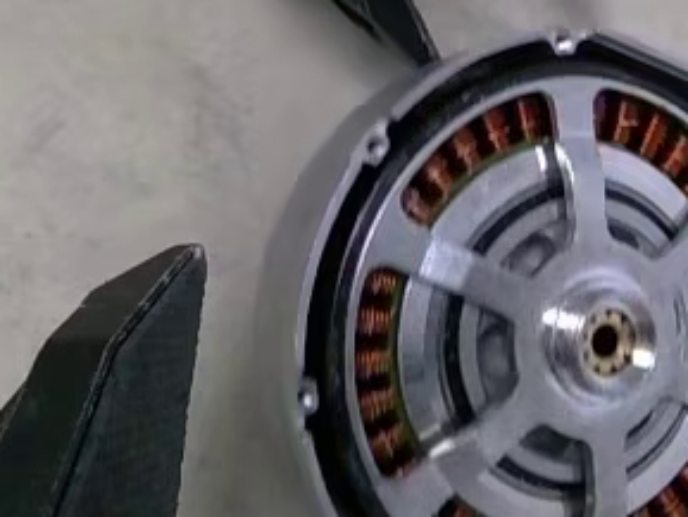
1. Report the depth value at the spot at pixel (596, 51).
130mm.
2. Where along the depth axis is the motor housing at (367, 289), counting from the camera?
122mm.
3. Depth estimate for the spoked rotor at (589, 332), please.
121mm.
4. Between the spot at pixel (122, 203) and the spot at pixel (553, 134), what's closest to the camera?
The spot at pixel (553, 134).
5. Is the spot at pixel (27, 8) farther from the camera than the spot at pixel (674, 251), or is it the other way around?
The spot at pixel (27, 8).
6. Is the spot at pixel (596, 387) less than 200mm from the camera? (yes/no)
Yes.
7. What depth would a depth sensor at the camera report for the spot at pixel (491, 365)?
125mm.
